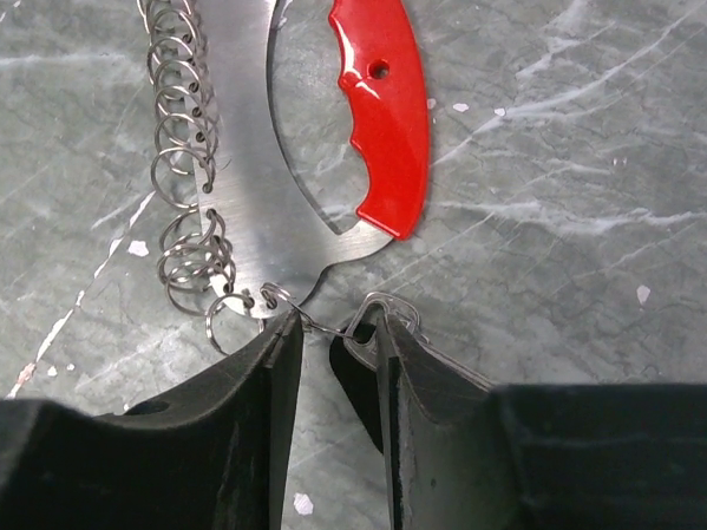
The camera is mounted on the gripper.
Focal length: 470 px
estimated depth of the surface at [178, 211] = 177 millimeters.
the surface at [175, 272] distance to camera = 174 millimeters.
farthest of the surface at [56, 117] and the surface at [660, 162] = The surface at [56, 117].
